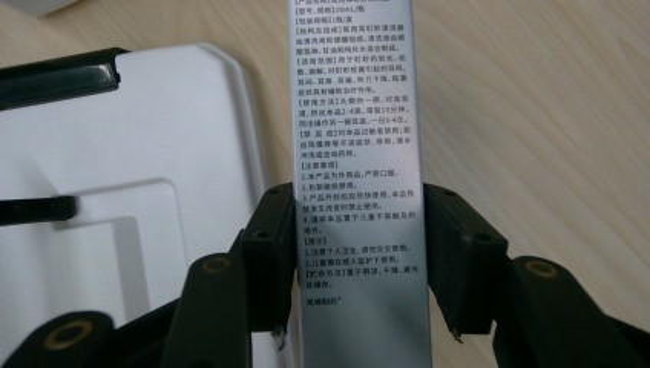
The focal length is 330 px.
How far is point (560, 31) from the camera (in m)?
0.177
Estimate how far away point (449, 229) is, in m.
0.071
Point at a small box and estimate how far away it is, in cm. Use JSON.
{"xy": [356, 184], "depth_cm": 7.5}
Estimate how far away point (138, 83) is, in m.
0.151
